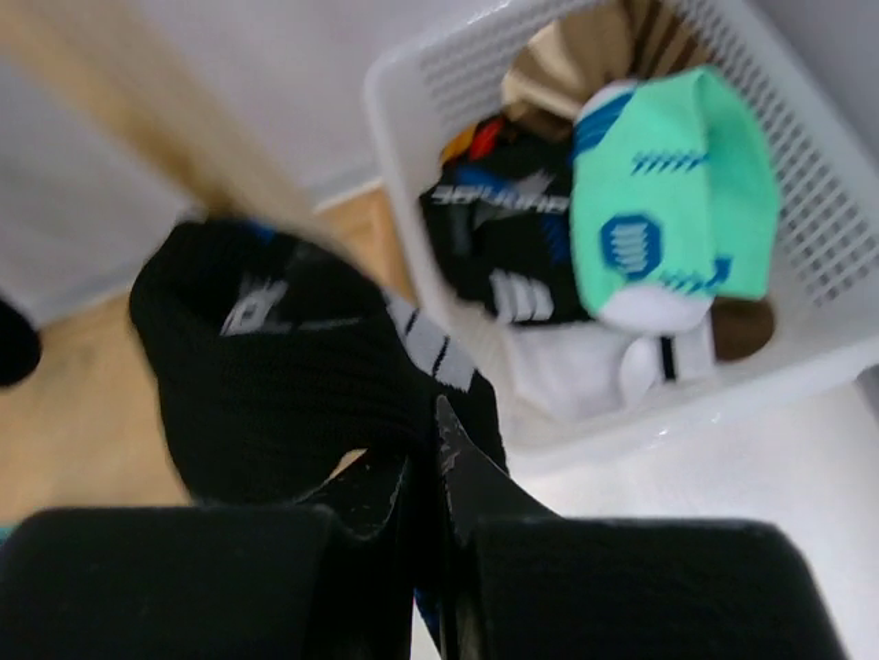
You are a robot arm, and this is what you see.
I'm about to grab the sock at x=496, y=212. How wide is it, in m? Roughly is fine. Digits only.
0.10
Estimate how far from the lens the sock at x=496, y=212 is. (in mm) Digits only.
384
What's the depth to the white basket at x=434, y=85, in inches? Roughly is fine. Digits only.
18
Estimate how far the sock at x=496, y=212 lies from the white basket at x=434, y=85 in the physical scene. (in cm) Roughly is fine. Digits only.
14
